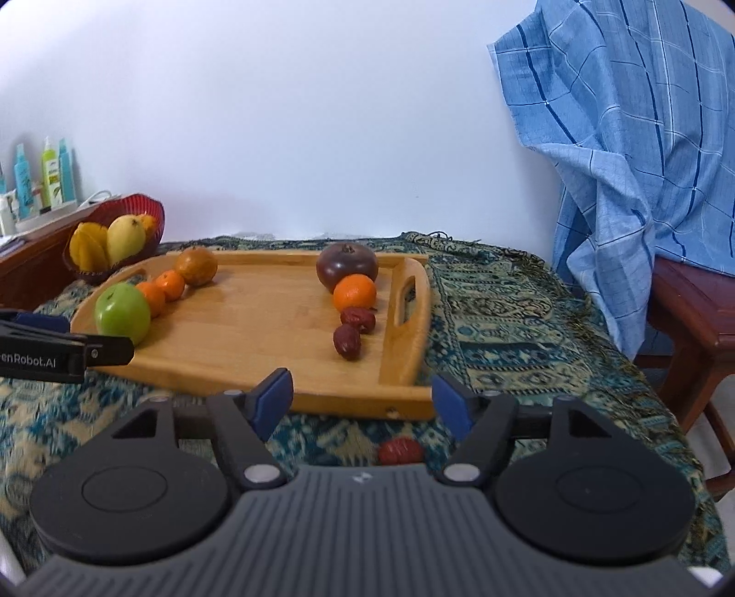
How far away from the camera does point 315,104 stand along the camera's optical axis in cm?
57.7

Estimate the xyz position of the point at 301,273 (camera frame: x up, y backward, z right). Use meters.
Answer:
(0.023, -0.412, -0.074)

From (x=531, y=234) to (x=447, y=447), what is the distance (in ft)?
1.905

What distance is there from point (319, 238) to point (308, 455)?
0.537m

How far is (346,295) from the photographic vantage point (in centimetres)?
30.4

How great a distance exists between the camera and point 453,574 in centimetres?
3.3

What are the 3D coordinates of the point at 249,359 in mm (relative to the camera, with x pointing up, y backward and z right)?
(-54, -259, -90)

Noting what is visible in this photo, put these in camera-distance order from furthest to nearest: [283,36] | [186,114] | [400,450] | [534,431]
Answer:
[186,114]
[283,36]
[400,450]
[534,431]

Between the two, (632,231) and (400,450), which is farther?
(632,231)

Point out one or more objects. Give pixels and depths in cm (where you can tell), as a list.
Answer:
- green apple [122,313]: 24.3 cm
- red basket [145,205]: 55.6 cm
- tangerine [355,293]: 30.3 cm
- brownish orange fruit [195,265]: 36.4 cm
- dark purple fruit [347,267]: 33.8 cm
- blue checked cloth [643,152]

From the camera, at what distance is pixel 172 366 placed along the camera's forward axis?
216 mm

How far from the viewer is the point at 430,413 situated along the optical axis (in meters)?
0.197

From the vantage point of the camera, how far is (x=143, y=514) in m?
0.039

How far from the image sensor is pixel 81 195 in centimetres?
68.4

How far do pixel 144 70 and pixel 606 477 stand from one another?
92.4 cm

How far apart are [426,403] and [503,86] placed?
21.19 inches

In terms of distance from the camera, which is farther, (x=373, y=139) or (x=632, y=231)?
(x=373, y=139)

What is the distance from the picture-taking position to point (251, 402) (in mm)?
95
